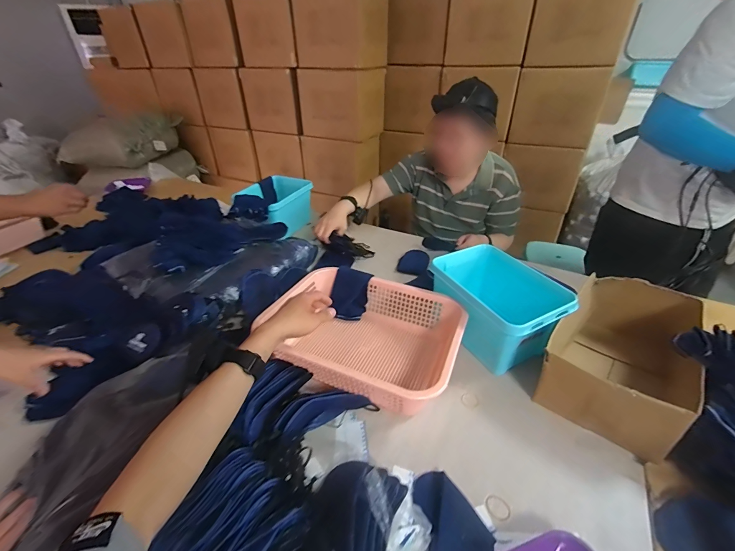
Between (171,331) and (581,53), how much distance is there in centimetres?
251.5

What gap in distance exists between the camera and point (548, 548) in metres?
0.413

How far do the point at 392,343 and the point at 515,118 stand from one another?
2148 millimetres

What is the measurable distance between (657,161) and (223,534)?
54.99 inches

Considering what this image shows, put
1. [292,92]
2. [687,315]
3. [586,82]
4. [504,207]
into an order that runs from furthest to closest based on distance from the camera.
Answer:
[292,92]
[586,82]
[504,207]
[687,315]

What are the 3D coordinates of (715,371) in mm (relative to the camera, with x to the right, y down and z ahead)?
(558, 153, 519)

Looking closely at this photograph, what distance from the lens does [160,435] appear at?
0.347 m

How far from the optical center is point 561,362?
558mm

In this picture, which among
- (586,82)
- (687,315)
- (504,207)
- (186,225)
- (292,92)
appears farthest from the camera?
(292,92)

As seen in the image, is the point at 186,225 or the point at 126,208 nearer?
the point at 186,225

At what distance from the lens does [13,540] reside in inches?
15.68

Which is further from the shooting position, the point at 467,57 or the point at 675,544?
the point at 467,57

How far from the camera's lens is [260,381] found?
55.9 cm

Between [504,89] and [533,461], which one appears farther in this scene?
[504,89]

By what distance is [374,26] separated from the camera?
205.1 cm

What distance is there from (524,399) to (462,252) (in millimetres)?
358

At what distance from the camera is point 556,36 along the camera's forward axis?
6.247 feet

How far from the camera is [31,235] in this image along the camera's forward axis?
1159mm

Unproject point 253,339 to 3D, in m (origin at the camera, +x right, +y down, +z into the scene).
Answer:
(-0.157, 0.089, 0.448)

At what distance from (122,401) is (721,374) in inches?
37.96

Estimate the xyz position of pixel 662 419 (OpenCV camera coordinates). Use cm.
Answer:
(43.7, 21.3, 47.9)

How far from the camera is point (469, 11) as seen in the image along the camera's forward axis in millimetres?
2052

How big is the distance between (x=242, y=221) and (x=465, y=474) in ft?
2.990
